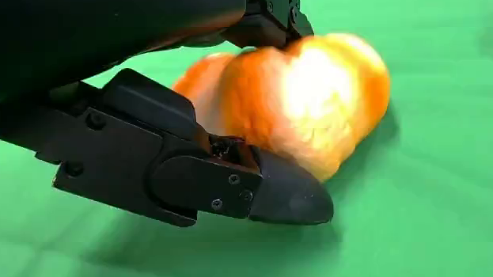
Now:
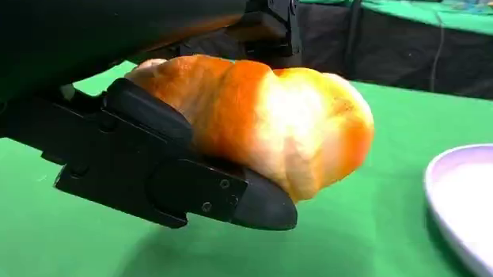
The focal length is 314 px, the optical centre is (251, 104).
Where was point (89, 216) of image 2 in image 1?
hidden
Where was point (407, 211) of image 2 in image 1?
out of view
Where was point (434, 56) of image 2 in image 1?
out of view
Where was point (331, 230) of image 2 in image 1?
[437, 75]
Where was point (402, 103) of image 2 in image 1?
out of view
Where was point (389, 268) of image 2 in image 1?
out of view
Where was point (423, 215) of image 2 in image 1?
out of view
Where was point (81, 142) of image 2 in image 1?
on the gripper
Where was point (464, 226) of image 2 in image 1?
out of view
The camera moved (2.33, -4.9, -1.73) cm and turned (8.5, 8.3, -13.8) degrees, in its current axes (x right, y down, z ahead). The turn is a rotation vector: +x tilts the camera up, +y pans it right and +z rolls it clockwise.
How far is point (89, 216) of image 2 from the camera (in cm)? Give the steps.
Same point in image 1: hidden, so can't triangulate
Estimated depth ~ 19.8 cm
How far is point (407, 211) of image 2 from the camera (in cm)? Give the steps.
Same point in image 1: out of view, so can't triangulate
Estimated depth ~ 21.6 cm
